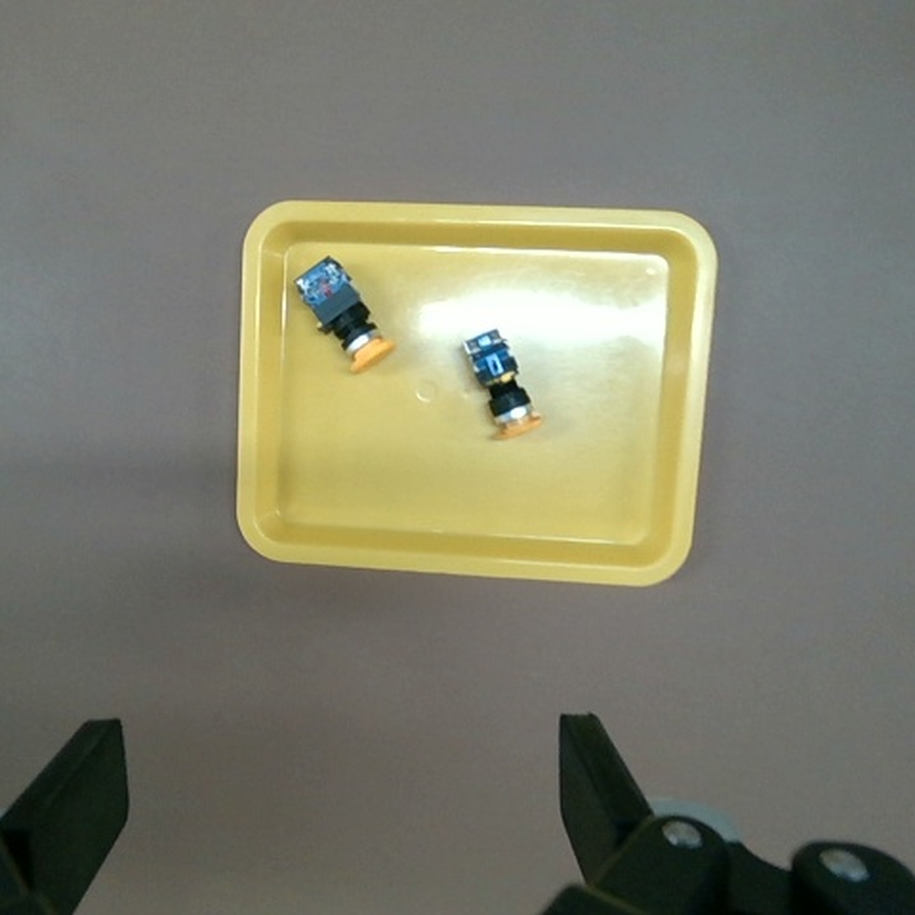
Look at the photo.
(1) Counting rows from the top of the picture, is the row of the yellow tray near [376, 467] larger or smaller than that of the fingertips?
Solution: The row number is smaller for the yellow tray near [376, 467].
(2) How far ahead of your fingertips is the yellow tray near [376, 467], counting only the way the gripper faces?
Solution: In the pointing direction, the distance still to close between the jaws and the yellow tray near [376, 467] is 16.0 in.
